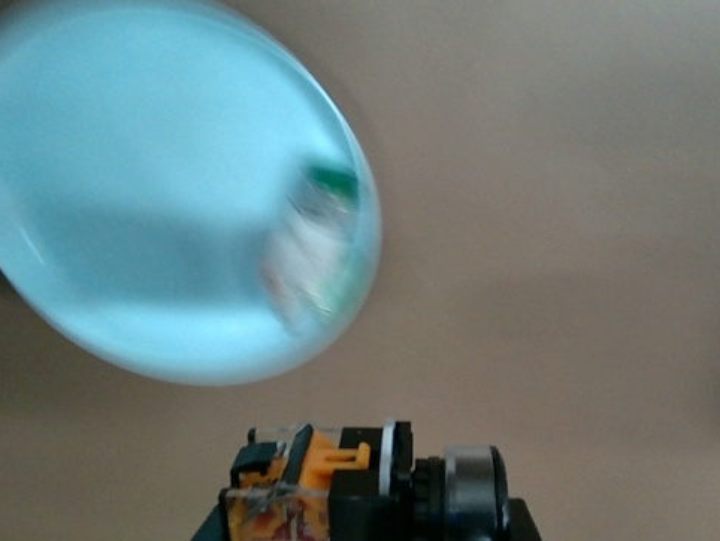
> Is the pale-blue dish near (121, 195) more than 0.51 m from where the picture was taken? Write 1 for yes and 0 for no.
0
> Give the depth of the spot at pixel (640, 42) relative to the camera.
It's about 0.253 m away.
